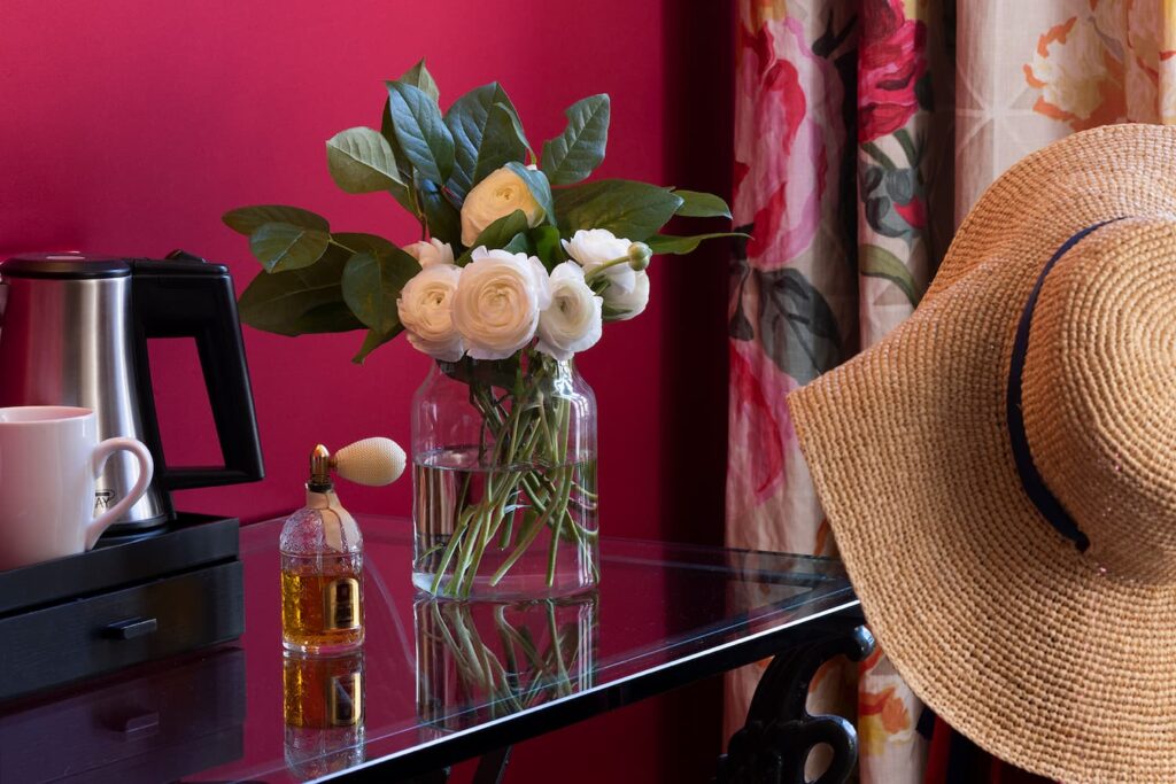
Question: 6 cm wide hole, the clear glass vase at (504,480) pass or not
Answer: No

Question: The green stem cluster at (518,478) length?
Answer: Estimated 16 cm.

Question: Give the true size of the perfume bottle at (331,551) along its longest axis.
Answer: Around 14 cm long.

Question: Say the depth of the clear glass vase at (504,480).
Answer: Somewhere near 145 cm.

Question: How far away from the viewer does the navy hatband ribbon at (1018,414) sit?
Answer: About 132 cm.

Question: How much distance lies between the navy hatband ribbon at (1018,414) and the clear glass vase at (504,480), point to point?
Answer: Around 35 cm, point to point.

